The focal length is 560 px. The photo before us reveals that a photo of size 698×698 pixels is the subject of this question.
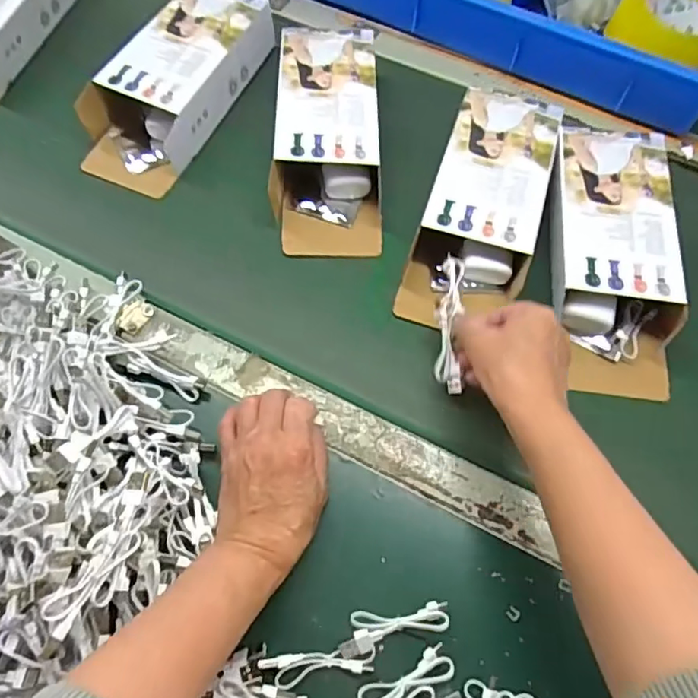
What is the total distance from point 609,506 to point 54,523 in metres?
0.325

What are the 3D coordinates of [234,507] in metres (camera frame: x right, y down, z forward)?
(-0.078, 0.108, 0.384)

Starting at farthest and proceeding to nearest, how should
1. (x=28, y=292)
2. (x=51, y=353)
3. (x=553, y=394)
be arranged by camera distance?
(x=28, y=292) → (x=51, y=353) → (x=553, y=394)

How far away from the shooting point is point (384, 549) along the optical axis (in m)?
0.404

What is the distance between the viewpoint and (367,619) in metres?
0.378

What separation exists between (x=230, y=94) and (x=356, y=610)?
51.1cm

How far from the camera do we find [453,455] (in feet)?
1.449

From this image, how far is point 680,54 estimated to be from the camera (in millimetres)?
636

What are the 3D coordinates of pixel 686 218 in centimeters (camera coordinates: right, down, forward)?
(33.4, -12.9, 55.7)

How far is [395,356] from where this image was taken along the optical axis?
0.475 metres

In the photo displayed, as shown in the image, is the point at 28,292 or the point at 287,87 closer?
the point at 28,292

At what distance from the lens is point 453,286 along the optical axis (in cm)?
48.5

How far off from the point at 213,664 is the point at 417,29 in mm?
650

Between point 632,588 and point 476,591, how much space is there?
126mm

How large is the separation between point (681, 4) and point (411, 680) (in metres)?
0.745

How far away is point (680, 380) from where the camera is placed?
1.761 ft

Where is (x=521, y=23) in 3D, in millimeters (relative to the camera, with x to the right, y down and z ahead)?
(180, -338, 586)

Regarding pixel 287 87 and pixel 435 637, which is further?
pixel 287 87

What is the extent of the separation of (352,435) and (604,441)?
0.916 ft

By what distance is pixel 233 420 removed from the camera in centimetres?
41.1

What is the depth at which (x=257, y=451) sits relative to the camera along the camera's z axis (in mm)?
388

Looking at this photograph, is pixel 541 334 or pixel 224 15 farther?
pixel 224 15

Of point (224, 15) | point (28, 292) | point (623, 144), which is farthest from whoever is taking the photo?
point (224, 15)
